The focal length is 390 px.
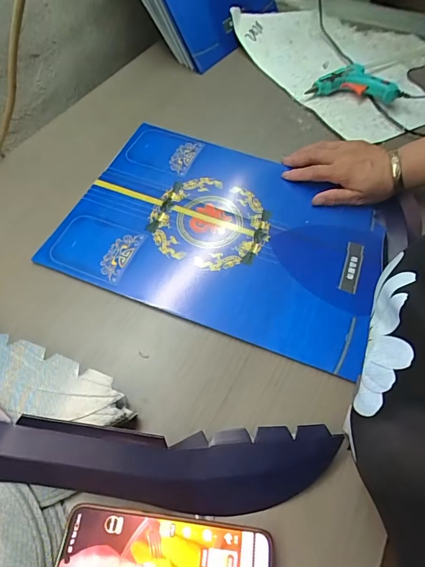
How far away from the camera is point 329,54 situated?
741 millimetres

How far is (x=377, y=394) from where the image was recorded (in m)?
0.280

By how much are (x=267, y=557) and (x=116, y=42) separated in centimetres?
86.8

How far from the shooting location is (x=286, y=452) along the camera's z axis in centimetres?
33.3

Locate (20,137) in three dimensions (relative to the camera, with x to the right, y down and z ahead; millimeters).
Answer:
(-347, -264, 698)

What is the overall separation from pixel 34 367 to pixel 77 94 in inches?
25.81

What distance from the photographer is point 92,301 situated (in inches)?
16.61

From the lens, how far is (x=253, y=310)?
422 millimetres

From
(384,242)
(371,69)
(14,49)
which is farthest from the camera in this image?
(371,69)

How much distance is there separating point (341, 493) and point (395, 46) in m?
0.815

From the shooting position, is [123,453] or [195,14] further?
[195,14]

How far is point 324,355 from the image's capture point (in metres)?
0.398

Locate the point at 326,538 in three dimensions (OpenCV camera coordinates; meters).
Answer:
(0.094, 0.210, 0.317)

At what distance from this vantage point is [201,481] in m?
0.320

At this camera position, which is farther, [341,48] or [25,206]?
[341,48]

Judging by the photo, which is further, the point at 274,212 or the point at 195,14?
the point at 195,14

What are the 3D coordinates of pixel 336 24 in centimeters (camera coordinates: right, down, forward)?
(25.5, -53.1, 79.5)

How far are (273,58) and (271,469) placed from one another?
27.79 inches

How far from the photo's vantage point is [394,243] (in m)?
0.478

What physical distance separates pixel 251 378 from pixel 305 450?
0.270ft

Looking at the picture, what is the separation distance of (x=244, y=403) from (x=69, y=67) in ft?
2.373

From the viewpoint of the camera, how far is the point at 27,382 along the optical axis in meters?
0.337

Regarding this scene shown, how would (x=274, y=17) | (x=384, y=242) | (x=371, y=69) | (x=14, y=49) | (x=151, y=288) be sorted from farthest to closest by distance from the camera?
(x=274, y=17) > (x=371, y=69) > (x=384, y=242) > (x=151, y=288) > (x=14, y=49)
